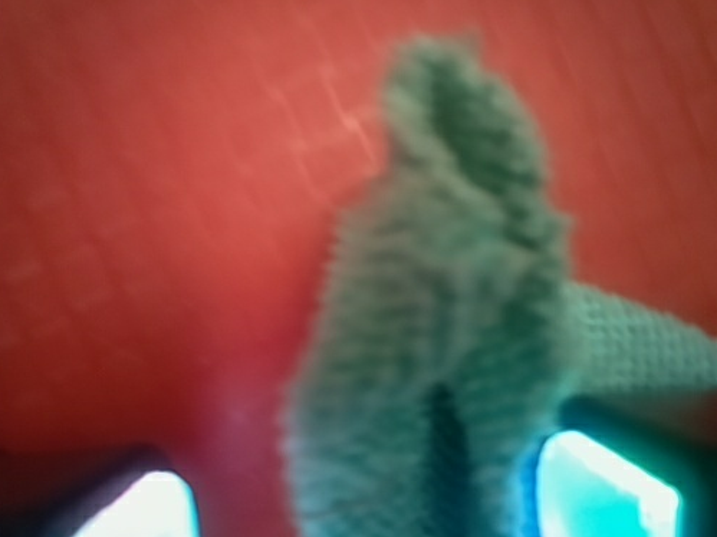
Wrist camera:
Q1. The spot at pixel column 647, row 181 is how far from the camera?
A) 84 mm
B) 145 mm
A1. A

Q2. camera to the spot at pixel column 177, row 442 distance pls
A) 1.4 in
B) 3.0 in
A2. B

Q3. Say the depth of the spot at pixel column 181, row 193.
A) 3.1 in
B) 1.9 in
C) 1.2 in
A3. A

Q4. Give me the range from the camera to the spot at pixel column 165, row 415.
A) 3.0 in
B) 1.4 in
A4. A

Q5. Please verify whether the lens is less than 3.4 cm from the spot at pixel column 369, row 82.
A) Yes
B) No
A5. B

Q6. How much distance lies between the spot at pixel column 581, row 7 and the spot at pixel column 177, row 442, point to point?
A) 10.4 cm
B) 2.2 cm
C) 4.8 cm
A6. A

